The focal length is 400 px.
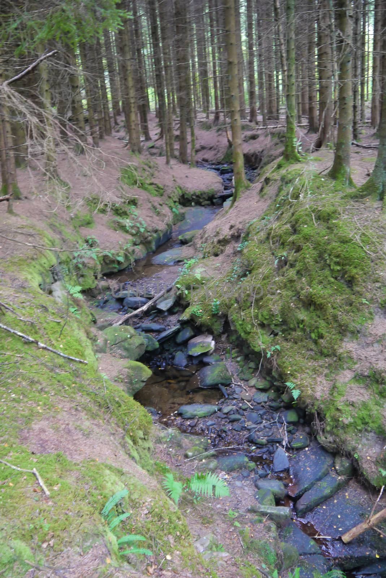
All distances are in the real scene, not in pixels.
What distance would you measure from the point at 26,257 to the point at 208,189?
1260cm

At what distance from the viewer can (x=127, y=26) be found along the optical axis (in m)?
17.2

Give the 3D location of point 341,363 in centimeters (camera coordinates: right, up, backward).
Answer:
(249, -125, -666)

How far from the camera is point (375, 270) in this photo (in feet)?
22.9

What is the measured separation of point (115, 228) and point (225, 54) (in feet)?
57.9

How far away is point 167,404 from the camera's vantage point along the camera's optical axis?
7625 mm

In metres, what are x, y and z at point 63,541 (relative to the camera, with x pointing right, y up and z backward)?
(-0.89, -1.74, -2.73)

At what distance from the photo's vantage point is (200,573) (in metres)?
3.17

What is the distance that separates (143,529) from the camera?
3264mm

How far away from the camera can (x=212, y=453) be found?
612cm

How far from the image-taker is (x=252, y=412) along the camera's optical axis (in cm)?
711

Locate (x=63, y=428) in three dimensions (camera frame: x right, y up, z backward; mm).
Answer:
(-1298, -1394, -3963)

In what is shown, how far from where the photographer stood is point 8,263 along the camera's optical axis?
25.5ft

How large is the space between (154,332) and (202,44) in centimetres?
2378

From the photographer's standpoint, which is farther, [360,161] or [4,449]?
[360,161]

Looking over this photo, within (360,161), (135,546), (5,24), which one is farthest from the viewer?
(360,161)

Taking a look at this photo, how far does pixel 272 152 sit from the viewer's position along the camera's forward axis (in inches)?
740

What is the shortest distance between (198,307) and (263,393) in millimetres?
2935

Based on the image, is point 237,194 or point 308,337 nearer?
point 308,337

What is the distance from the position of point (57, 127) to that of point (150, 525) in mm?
4787

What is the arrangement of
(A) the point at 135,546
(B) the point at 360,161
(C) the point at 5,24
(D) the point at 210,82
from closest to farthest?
(A) the point at 135,546, (C) the point at 5,24, (B) the point at 360,161, (D) the point at 210,82

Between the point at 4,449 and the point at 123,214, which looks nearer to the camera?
the point at 4,449

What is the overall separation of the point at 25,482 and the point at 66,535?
22.1 inches
